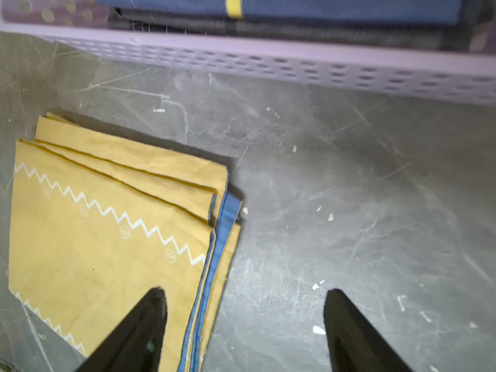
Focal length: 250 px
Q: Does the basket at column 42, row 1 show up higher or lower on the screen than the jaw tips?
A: Higher.
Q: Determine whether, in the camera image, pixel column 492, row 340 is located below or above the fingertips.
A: Below.
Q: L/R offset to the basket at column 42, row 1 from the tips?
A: Left by 15.8 centimetres.
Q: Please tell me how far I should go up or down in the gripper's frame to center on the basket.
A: Up by 10.5 centimetres.
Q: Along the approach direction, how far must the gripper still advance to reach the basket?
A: 16.5 centimetres.
